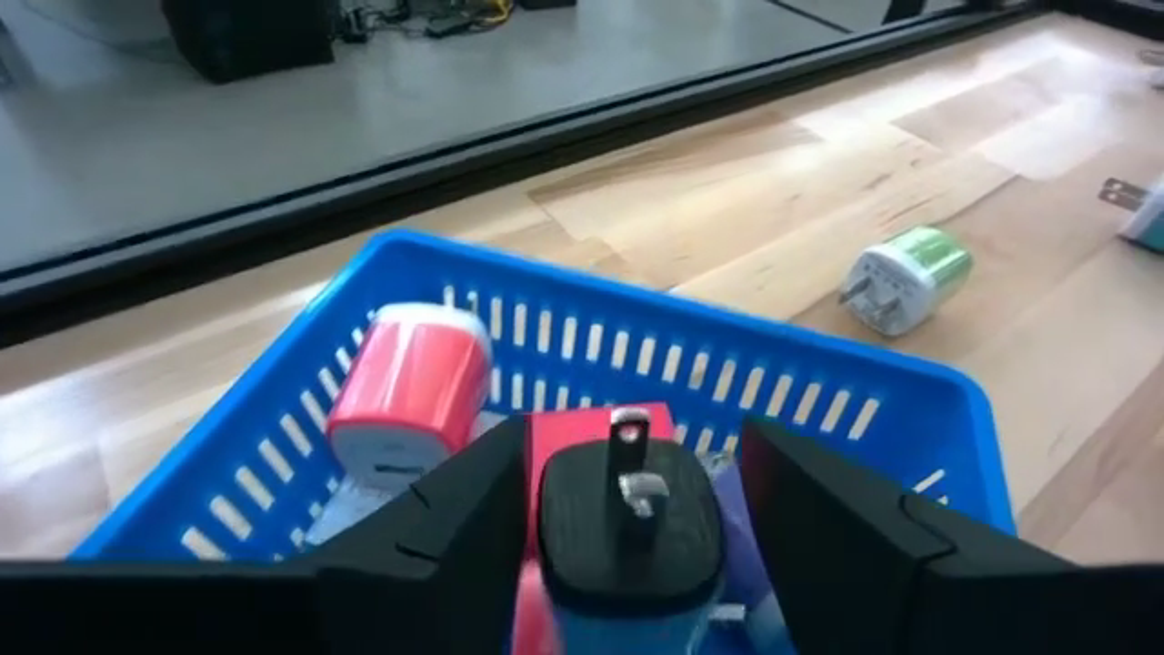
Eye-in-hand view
If the green plug and the pink-and-white block @ (x=404, y=393) traded places, would the pink-and-white block @ (x=404, y=393) then be on the right or left of the green plug in the photo?
Right

If the image is turned a quarter turn clockwise, does the pink-and-white block @ (x=404, y=393) end up lower or higher than the green plug?
Higher

Applying a synthetic depth-of-field filter focused right near the lens, which would lose more detail, the pink-and-white block @ (x=404, y=393) or the green plug?
The green plug

Sorting items by how far they are from the camera, farthest first, does the pink-and-white block @ (x=404, y=393) come after the green plug?
Yes

